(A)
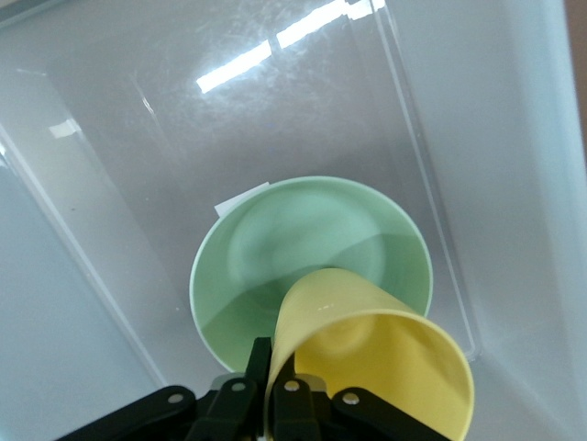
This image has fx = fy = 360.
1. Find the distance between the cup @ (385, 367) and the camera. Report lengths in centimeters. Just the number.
19
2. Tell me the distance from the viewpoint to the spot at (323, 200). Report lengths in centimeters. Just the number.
20
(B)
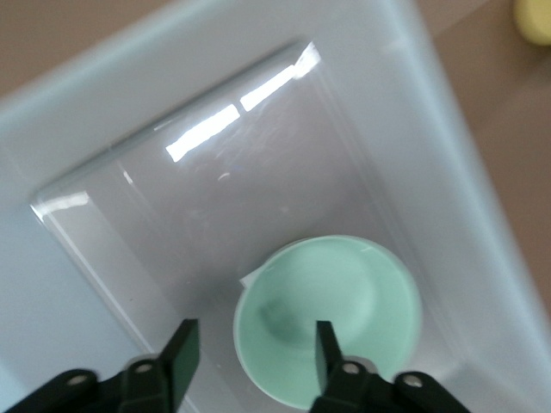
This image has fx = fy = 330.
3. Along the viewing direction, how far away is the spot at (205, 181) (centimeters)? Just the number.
24
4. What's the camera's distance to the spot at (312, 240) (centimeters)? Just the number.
25
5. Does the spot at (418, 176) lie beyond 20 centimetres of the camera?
Yes
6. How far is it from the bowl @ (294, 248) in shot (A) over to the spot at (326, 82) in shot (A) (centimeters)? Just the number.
9
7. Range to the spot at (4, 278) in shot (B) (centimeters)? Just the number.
22
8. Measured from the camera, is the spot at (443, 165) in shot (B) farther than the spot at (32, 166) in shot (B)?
Yes
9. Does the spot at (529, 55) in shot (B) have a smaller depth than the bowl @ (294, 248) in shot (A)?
No
